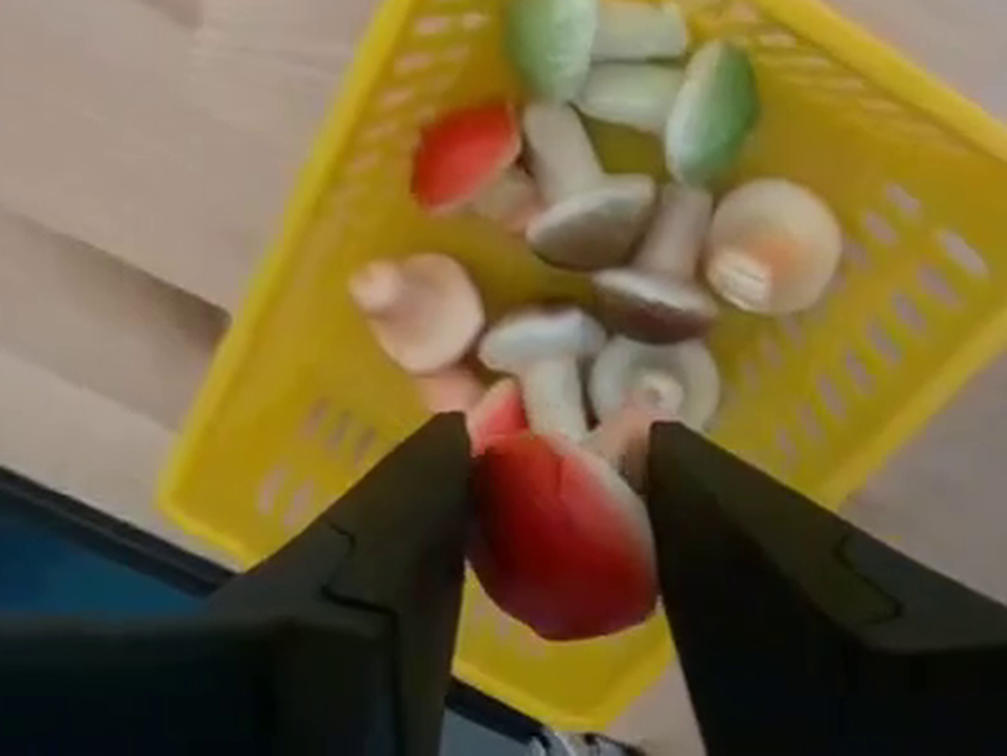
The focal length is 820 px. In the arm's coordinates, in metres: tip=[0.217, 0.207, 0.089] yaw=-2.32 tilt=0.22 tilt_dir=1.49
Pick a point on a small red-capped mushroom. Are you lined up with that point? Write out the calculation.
Small red-capped mushroom: at (561, 551)
Going straight down, the gripper lands at: (570, 449)
Gap right in the picture ≈ 0.001 m
Gap up in the picture ≈ 0.004 m
Picture right, in the arm's axes = (cos(yaw), sin(yaw)) = (cos(-2.32), sin(-2.32)) = (-0.681, -0.732)
Picture up, in the arm's axes = (-sin(yaw), cos(yaw)) = (0.732, -0.681)
Move = gap right × picture right + gap up × picture up = 0.001 × (-0.681, -0.732) + 0.004 × (0.732, -0.681) = (0.002, -0.003) m
Goal = tip + move = (0.217, 0.207) + (0.002, -0.003) = (0.219, 0.204) m
Distance to move = √(0.002² + (-0.003)²) = 0.004 m
Lined up (within 0.02 m)? 0.004 < 0.02, so yes
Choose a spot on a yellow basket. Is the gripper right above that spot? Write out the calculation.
Yellow basket: at (973, 214)
Going straight down, the gripper lands at: (570, 449)
Gap right in the picture ≈ 0.063 m
Gap up in the picture ≈ 0.016 m
Picture right, in the arm's axes = (cos(yaw), sin(yaw)) = (cos(-2.32), sin(-2.32)) = (-0.681, -0.732)
Picture up, in the arm's axes = (-sin(yaw), cos(yaw)) = (0.732, -0.681)
Move = gap right × picture right + gap up × picture up = 0.063 × (-0.681, -0.732) + 0.016 × (0.732, -0.681) = (-0.031, -0.057) m
Goal = tip + move = (0.217, 0.207) + (-0.031, -0.057) = (0.186, 0.150) m
Distance to move = √((-0.031)² + (-0.057)²) = 0.065 m
Lined up (within 0.02 m)? 0.065 ≥ 0.02, so no
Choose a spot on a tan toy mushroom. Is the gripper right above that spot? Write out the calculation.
Tan toy mushroom: at (415, 292)
Going straight down, the gripper lands at: (570, 449)
Gap right in the picture ≈ -0.040 m
Gap up in the picture ≈ -0.014 m (as if seen from straight overhead; perspective puts the point's pixel above the landing spot)
Picture right, in the arm's axes = (cos(yaw), sin(yaw)) = (cos(-2.32), sin(-2.32)) = (-0.681, -0.732)
Picture up, in the arm's axes = (-sin(yaw), cos(yaw)) = (0.732, -0.681)
Move = gap right × picture right + gap up × picture up = -0.040 × (-0.681, -0.732) + (-0.014) × (0.732, -0.681) = (0.017, 0.039) m
Goal = tip + move = (0.217, 0.207) + (0.017, 0.039) = (0.234, 0.246) m
Distance to move = √(0.017² + 0.039²) = 0.043 m
Lined up (within 0.02 m)? 0.043 ≥ 0.02, so no
